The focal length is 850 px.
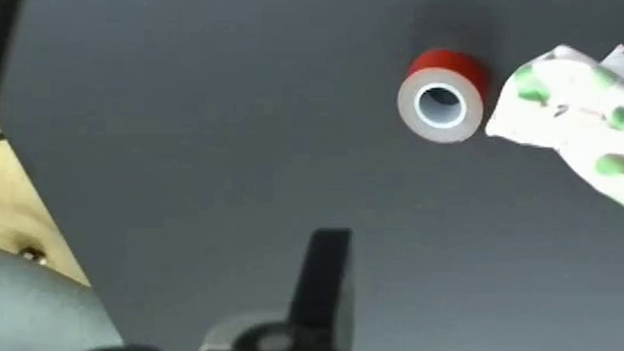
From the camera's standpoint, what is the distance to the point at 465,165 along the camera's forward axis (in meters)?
0.559

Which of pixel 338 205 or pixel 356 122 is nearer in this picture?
pixel 356 122

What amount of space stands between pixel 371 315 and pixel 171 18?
0.904ft

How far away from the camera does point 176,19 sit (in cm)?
56.4

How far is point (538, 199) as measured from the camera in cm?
55.7

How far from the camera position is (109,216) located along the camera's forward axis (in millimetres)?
698

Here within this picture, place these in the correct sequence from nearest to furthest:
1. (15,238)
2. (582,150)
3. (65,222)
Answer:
(582,150) < (65,222) < (15,238)

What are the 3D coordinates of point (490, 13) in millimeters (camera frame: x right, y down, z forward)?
(105, -95, 488)

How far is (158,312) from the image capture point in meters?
0.754

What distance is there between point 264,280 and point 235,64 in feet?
0.644

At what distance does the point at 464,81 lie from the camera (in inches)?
19.50

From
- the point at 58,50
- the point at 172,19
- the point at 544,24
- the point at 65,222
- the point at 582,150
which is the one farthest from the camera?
the point at 65,222

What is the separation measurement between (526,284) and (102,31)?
34.1 centimetres

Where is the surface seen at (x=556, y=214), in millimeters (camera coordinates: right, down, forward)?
(164, 26, 559)

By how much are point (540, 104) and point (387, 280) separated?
380mm

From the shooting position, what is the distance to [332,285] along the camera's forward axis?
0.134m

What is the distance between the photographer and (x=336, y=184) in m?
0.605

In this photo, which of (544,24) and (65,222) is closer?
(544,24)

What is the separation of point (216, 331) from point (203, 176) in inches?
6.38

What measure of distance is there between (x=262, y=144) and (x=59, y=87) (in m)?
0.151

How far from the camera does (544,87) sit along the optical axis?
284mm

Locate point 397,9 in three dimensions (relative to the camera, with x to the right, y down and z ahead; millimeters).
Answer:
(52, -99, 507)

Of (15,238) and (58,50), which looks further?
(15,238)
